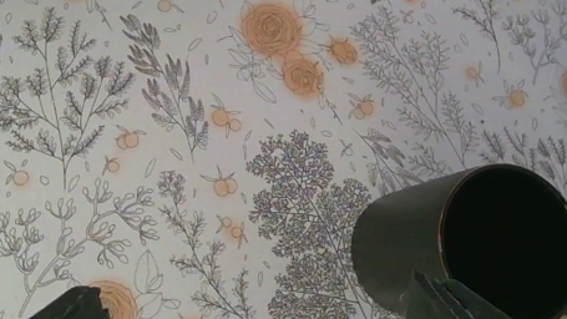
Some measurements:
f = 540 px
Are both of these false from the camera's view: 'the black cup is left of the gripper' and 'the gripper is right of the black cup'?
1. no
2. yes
2
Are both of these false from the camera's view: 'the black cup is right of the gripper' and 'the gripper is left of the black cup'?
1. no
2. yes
1
